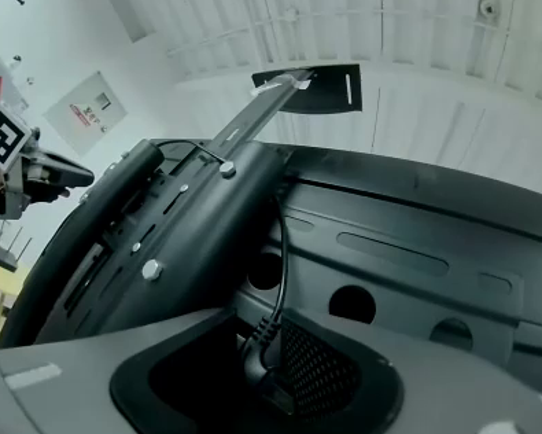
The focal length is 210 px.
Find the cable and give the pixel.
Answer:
[284, 263]

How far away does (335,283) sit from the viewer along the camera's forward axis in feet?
0.445

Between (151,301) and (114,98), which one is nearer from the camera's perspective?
(151,301)

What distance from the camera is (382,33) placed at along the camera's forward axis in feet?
3.014

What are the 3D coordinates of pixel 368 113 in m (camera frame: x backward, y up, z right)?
(-1.429, 0.796, 0.765)

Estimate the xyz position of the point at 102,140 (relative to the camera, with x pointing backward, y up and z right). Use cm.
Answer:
(-141.7, 66.1, -147.1)

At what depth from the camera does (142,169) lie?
0.268m

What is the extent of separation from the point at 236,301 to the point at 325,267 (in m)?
0.070

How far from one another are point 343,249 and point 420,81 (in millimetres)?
1414

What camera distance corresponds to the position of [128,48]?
1301 mm

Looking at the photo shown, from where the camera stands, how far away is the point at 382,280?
127 millimetres

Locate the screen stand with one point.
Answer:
(166, 239)

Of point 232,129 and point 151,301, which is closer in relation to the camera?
point 151,301

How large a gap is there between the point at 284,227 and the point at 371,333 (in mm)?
106

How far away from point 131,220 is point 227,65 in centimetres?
195.3

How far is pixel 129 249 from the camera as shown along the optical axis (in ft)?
0.682

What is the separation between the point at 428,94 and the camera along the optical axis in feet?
3.192

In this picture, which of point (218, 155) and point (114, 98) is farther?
point (114, 98)

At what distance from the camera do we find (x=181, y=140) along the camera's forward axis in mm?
589
